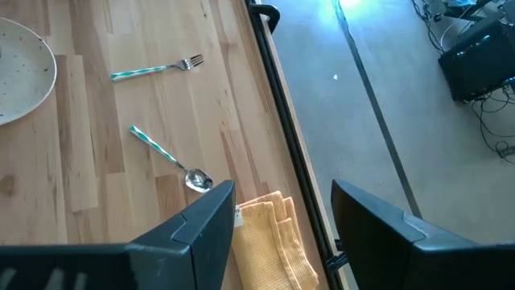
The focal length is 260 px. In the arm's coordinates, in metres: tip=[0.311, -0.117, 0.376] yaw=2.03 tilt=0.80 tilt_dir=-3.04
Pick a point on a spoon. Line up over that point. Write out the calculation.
Spoon: pixel (197, 180)
Going straight down, the gripper lands at: (190, 234)
Gap right in the picture ≈ 0.002 m
Gap up in the picture ≈ 0.094 m
Picture right, in the arm's axes = (cos(yaw), sin(yaw)) = (cos(2.03), sin(2.03)) = (-0.443, 0.896)
Picture up, in the arm's axes = (-sin(yaw), cos(yaw)) = (-0.896, -0.443)
Move = gap right * picture right + gap up * picture up = 0.002 * (-0.443, 0.896) + 0.094 * (-0.896, -0.443) = (-0.085, -0.040) m
Target = tip + move = (0.311, -0.117) + (-0.085, -0.040) = (0.226, -0.157) m
Distance to move = sqrt((-0.085)^2 + (-0.040)^2) = 0.094 m
Lined up before moving (within 0.02 m)? 0.094 >= 0.02, so no
